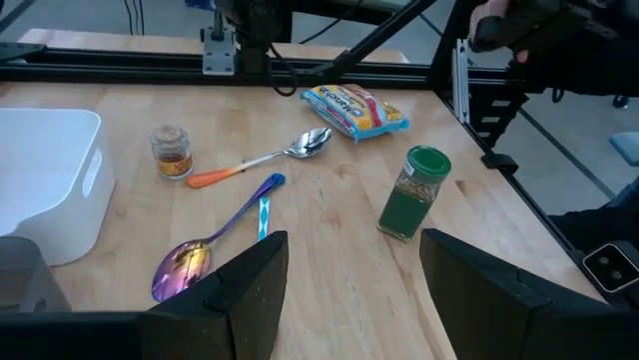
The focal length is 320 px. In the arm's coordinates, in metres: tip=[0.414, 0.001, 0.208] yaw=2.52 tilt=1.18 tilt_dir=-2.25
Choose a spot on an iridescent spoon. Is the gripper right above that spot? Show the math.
Iridescent spoon: pixel (184, 268)
Spot straight below the gripper: below the image
Offset right in the image ≈ -0.114 m
Offset up in the image ≈ 0.101 m
Image right, in the arm's axes = (cos(yaw), sin(yaw)) = (cos(2.52), sin(2.52)) = (-0.813, 0.582)
Image up, in the arm's axes = (-sin(yaw), cos(yaw)) = (-0.582, -0.813)
Move = offset right * image right + offset up * image up = -0.114 * (-0.813, 0.582) + 0.101 * (-0.582, -0.813) = (0.034, -0.148) m
Target = tip + move = (0.414, 0.001) + (0.034, -0.148) = (0.448, -0.147) m
Length of the move = sqrt(0.034^2 + (-0.148)^2) = 0.152 m
Lined up (within 0.02 m)? 0.152 >= 0.02, so no
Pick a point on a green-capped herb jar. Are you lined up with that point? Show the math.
Green-capped herb jar: pixel (414, 192)
Spot straight below the gripper: below the image
Offset right in the image ≈ 0.101 m
Offset up in the image ≈ 0.165 m
Image right, in the arm's axes = (cos(yaw), sin(yaw)) = (cos(2.52), sin(2.52)) = (-0.813, 0.582)
Image up, in the arm's axes = (-sin(yaw), cos(yaw)) = (-0.582, -0.813)
Move = offset right * image right + offset up * image up = 0.101 * (-0.813, 0.582) + 0.165 * (-0.582, -0.813) = (-0.178, -0.075) m
Target = tip + move = (0.414, 0.001) + (-0.178, -0.075) = (0.236, -0.074) m
Length of the move = sqrt((-0.178)^2 + (-0.075)^2) = 0.193 m
Lined up (within 0.02 m)? 0.193 >= 0.02, so no
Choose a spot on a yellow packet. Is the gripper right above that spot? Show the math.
Yellow packet: pixel (356, 108)
Spot straight below the gripper: below the image
Offset right in the image ≈ 0.062 m
Offset up in the image ≈ 0.358 m
Image right, in the arm's axes = (cos(yaw), sin(yaw)) = (cos(2.52), sin(2.52)) = (-0.813, 0.582)
Image up, in the arm's axes = (-sin(yaw), cos(yaw)) = (-0.582, -0.813)
Move = offset right * image right + offset up * image up = 0.062 * (-0.813, 0.582) + 0.358 * (-0.582, -0.813) = (-0.259, -0.255) m
Target = tip + move = (0.414, 0.001) + (-0.259, -0.255) = (0.155, -0.254) m
Length of the move = sqrt((-0.259)^2 + (-0.255)^2) = 0.363 m
Lined up (within 0.02 m)? 0.363 >= 0.02, so no
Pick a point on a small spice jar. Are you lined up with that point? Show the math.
Small spice jar: pixel (172, 151)
Spot straight below the gripper: below the image
Offset right in the image ≈ -0.160 m
Offset up in the image ≈ 0.226 m
Image right, in the arm's axes = (cos(yaw), sin(yaw)) = (cos(2.52), sin(2.52)) = (-0.813, 0.582)
Image up, in the arm's axes = (-sin(yaw), cos(yaw)) = (-0.582, -0.813)
Move = offset right * image right + offset up * image up = -0.160 * (-0.813, 0.582) + 0.226 * (-0.582, -0.813) = (-0.001, -0.277) m
Target = tip + move = (0.414, 0.001) + (-0.001, -0.277) = (0.413, -0.276) m
Length of the move = sqrt((-0.001)^2 + (-0.277)^2) = 0.277 m
Lined up (within 0.02 m)? 0.277 >= 0.02, so no
